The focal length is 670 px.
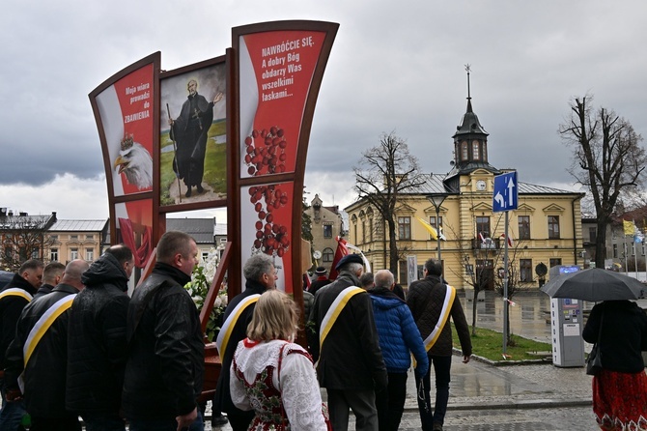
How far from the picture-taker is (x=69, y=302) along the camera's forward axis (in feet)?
17.5

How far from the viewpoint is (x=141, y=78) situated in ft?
31.5

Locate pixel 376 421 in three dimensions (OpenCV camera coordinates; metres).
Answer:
(0.49, 1.93, 6.25)

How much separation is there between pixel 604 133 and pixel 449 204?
24382 mm

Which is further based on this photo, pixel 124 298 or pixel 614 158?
pixel 614 158

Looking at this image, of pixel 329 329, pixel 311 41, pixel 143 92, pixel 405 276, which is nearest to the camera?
pixel 329 329

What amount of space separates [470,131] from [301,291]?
67.9 m

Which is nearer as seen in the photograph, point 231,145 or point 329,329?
point 329,329

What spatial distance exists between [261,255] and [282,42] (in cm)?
330

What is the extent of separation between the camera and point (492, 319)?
29.5 metres

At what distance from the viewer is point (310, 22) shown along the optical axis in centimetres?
773

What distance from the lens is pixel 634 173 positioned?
46.0m

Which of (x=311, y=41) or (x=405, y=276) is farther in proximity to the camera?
(x=405, y=276)

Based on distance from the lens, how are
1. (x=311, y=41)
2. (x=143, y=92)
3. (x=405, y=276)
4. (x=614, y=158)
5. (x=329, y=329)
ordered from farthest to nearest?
(x=405, y=276), (x=614, y=158), (x=143, y=92), (x=311, y=41), (x=329, y=329)

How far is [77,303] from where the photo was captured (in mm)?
4578

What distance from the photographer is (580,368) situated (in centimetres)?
1384

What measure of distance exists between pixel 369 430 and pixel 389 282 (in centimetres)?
161

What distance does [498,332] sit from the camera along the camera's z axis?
2223 cm

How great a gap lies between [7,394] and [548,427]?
652 centimetres

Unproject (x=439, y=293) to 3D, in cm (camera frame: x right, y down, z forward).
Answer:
(150, 100, 861)

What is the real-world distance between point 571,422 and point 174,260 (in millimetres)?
6869

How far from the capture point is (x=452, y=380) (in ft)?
41.5

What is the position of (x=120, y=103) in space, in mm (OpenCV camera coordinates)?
(-3038, -1667, 9953)
